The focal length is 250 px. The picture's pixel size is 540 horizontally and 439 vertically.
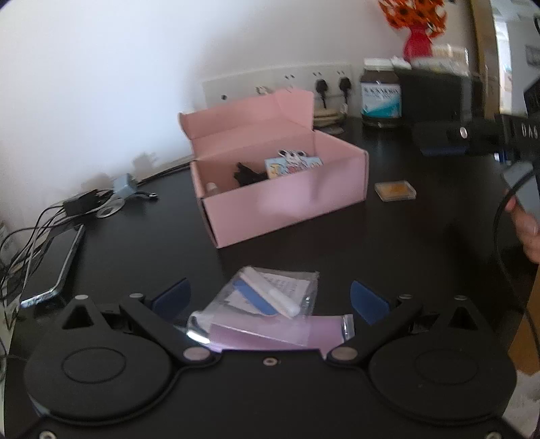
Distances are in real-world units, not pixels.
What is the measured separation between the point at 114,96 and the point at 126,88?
29mm

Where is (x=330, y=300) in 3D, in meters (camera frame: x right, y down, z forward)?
(0.044, 0.059, 0.174)

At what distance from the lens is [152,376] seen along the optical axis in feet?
0.150

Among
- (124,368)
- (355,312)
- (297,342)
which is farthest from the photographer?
(355,312)

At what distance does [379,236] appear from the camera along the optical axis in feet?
0.731

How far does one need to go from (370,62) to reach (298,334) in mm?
559

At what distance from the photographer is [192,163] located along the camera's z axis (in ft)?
0.963

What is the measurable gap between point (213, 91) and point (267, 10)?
246 millimetres

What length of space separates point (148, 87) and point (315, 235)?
435 mm

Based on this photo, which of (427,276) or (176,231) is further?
(176,231)

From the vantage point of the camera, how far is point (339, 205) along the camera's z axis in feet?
0.870

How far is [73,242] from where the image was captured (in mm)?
272

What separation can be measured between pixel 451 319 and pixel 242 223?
19.4 centimetres

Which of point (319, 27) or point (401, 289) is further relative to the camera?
point (319, 27)

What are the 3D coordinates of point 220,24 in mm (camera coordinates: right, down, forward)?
(-107, -418, 414)

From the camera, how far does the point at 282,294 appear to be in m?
0.165

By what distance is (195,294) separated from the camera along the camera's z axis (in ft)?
0.650

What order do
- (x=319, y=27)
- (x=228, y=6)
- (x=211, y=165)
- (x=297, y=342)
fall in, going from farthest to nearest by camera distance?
1. (x=319, y=27)
2. (x=228, y=6)
3. (x=211, y=165)
4. (x=297, y=342)

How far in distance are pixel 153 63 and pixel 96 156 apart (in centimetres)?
21.9

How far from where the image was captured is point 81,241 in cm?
29.9

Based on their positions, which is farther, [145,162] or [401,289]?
[145,162]

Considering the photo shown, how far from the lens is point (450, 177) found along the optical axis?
11.68 inches

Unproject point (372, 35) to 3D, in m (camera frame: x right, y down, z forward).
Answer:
(0.318, -0.570, 0.580)
